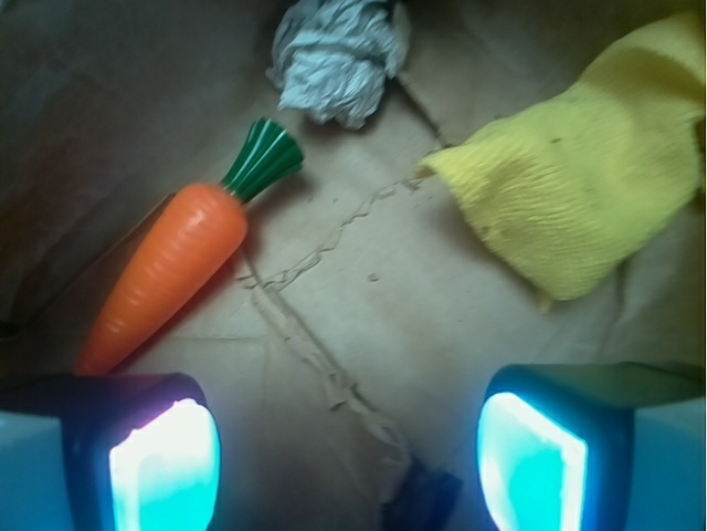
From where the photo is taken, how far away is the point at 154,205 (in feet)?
0.530

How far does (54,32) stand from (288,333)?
12.8 centimetres

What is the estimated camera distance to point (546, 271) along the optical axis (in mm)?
123

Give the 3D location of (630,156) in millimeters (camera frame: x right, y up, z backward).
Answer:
(100, 39, -116)

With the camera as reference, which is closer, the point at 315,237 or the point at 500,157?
the point at 500,157

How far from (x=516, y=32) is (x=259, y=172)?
0.443 feet

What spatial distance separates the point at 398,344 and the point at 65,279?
0.145 meters

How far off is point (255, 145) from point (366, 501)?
13.3 cm

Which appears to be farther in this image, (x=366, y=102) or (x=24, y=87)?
(x=366, y=102)

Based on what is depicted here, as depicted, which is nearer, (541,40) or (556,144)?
(556,144)

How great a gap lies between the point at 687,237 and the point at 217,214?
0.176m

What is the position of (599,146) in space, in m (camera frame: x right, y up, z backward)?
(0.089, 0.042, -0.117)

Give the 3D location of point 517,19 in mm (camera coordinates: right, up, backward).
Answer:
(82, 114, -154)

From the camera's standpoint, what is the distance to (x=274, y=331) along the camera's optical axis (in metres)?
0.145

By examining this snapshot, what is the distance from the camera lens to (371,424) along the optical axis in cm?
13.1

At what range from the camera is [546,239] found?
11.6 centimetres

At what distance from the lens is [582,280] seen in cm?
11.6

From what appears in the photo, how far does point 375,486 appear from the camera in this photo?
12.5 centimetres

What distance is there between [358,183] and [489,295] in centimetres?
7.2

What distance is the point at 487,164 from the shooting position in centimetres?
10.8

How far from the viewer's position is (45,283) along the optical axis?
148mm
